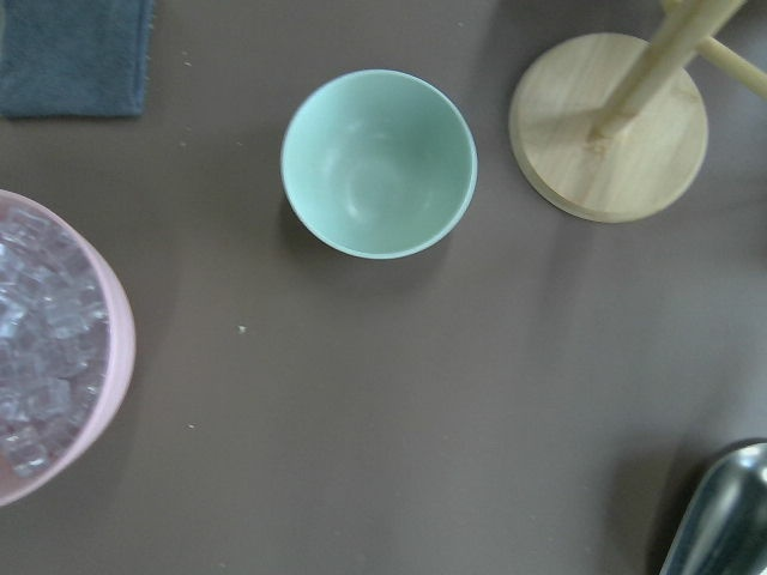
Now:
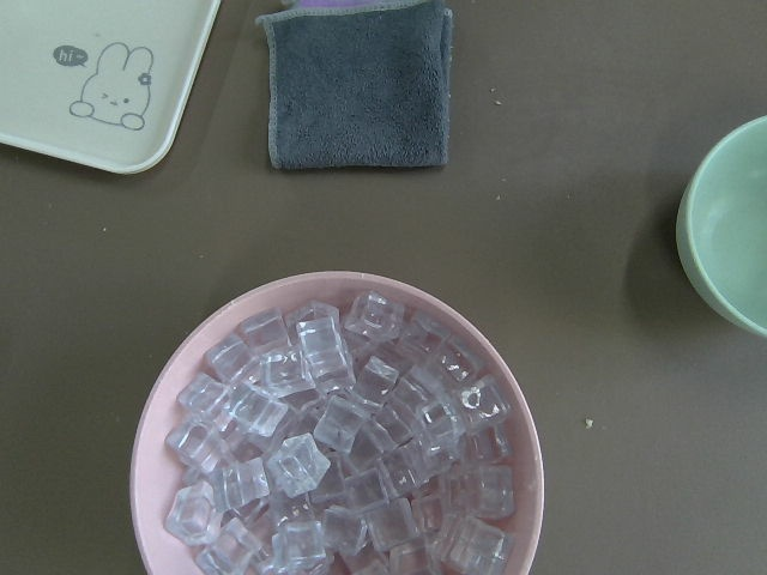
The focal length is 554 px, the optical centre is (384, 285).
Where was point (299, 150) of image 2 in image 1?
[15, 100]
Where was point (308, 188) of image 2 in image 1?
[27, 134]
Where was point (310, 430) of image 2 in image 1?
out of view
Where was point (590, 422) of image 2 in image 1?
[242, 328]
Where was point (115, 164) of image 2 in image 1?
out of view
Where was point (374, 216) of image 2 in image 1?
[80, 158]
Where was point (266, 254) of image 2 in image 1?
out of view
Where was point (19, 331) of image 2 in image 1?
out of view
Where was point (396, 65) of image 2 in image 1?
[100, 30]
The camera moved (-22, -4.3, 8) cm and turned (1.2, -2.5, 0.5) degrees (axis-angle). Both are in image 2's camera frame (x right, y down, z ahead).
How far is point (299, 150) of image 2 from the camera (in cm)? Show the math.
Same point in image 1: (15, 100)
Lens distortion: small
Corrected for the turn = (15, 100) rotated by (-1.2, 2.5, -0.5) degrees = (50, 121)
Parallax in x = 50 - 299 = -249 px
Pixels from centre = 50 - 384 = -334 px
Depth = (focal length · move right - pixels from centre · move ahead) / parallax = (554 · (-22) - (-334) · 8) / (-249) = (-12188 - (-2672)) / (-249) = -9516 / (-249) = 38.2 cm
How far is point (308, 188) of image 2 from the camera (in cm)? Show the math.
Same point in image 1: (27, 134)
Lens distortion: small
Corrected for the turn = (27, 134) rotated by (-1.2, 2.5, -0.5) degrees = (61, 153)
Parallax in x = 61 - 308 = -247 px
Pixels from centre = 61 - 384 = -323 px
Depth = (focal length · move right - pixels from centre · move ahead) / parallax = (554 · (-22) - (-323) · 8) / (-247) = (-12188 - (-2584)) / (-247) = -9604 / (-247) = 38.9 cm
